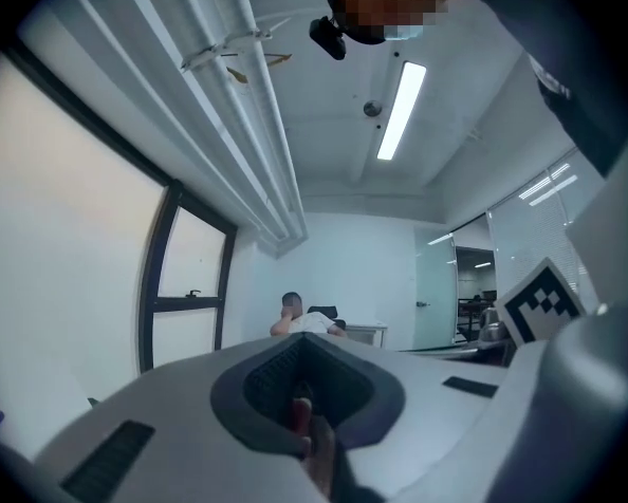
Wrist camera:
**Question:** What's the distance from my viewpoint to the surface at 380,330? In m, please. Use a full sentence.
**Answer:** The range from the camera to the surface at 380,330 is 1.77 m.

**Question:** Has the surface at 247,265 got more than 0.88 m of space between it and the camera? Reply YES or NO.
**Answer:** YES

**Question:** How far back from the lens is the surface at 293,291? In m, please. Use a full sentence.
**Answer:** The depth of the surface at 293,291 is 2.46 m.

